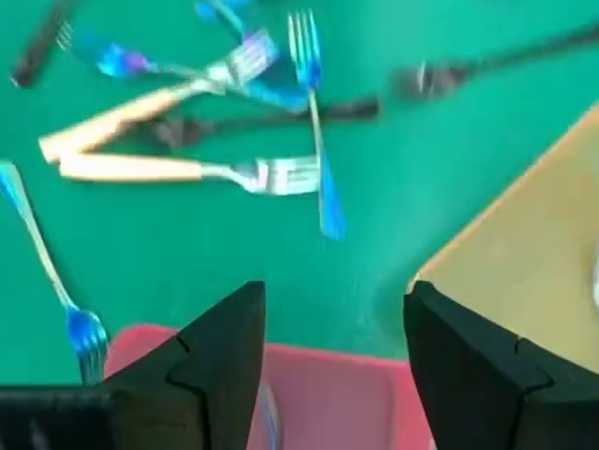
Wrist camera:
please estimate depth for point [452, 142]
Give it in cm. 34.1 cm
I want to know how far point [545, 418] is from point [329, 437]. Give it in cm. 26.8 cm
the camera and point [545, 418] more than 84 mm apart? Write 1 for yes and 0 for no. 0
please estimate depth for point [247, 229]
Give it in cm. 33.3 cm
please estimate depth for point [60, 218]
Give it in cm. 34.1 cm
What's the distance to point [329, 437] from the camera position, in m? 0.295 m
